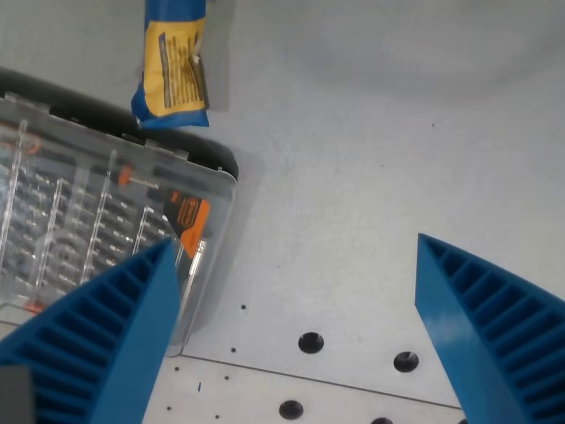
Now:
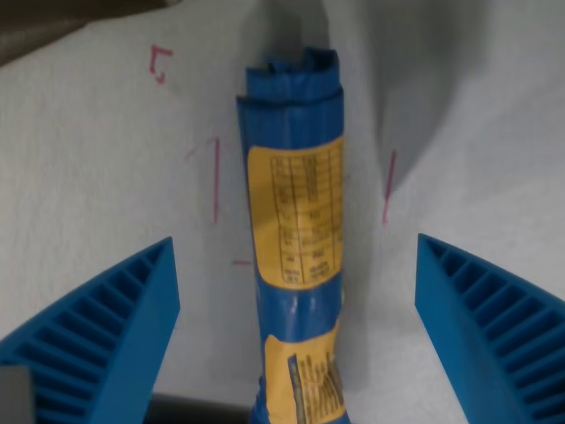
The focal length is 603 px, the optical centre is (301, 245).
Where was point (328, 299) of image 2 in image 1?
out of view
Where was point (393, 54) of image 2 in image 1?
out of view
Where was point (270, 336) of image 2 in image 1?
[150, 22]
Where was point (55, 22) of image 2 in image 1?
out of view
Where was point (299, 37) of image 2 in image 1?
out of view
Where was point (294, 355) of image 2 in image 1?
[163, 33]
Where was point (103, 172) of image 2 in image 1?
out of view
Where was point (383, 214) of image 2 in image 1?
out of view
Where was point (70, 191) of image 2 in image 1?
out of view
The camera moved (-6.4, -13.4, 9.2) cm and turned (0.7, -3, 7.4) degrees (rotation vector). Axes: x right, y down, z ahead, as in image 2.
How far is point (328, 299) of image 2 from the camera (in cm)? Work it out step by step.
In image 1: out of view, so can't triangulate
Depth ~ 21.4 cm
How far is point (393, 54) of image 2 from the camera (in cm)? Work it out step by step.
In image 1: out of view, so can't triangulate
Depth ~ 20.8 cm
